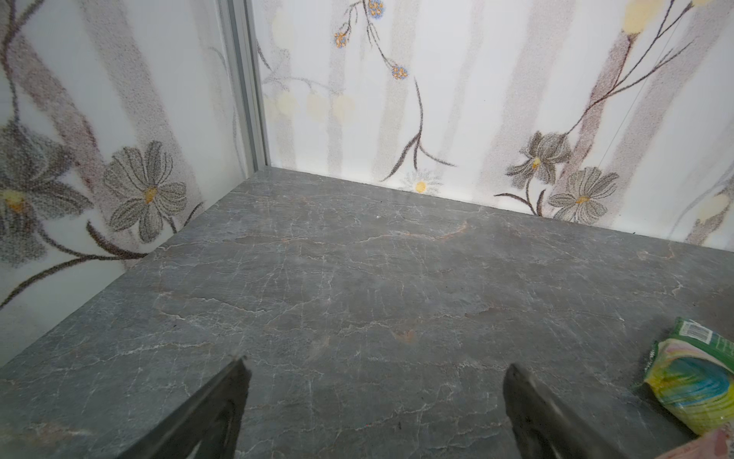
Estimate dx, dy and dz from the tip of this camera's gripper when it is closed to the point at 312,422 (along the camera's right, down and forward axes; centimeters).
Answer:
(-4.2, 7.3, 7.9)

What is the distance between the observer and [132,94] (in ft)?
0.88

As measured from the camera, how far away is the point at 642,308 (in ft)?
0.96

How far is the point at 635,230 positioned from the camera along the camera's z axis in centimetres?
46.1

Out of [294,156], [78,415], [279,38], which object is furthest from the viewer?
[294,156]

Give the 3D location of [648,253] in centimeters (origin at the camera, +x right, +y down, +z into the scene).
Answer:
(40.8, 3.6, 38.1)

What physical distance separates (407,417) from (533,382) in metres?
0.13

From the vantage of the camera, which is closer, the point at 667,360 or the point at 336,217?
the point at 667,360

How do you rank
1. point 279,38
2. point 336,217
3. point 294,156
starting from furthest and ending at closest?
point 294,156, point 279,38, point 336,217

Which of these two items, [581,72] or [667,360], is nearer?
[667,360]

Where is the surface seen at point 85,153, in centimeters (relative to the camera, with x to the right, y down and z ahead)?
(-27.1, -6.4, 23.8)

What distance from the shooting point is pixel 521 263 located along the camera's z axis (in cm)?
33.0

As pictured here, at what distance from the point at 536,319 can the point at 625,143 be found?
342 millimetres

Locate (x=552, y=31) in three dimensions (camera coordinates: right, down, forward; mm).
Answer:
(243, -252, 352)

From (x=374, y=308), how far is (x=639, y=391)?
233mm

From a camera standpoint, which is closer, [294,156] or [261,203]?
[261,203]

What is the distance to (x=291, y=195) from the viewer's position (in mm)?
400

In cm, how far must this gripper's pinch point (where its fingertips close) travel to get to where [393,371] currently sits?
12.6

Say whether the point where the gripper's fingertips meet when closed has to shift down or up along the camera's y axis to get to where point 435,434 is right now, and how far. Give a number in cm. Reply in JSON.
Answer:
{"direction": "down", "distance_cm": 8.2}

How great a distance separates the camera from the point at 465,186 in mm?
477

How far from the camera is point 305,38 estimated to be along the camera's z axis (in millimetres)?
396

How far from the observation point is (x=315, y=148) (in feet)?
1.58

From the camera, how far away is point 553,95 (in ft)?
1.27

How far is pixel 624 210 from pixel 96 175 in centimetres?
73.9

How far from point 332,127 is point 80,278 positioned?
1.210ft

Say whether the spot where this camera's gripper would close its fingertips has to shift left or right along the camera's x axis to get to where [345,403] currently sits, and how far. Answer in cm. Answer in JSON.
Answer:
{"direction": "left", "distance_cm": 2.1}

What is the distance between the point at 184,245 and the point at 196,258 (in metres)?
0.03
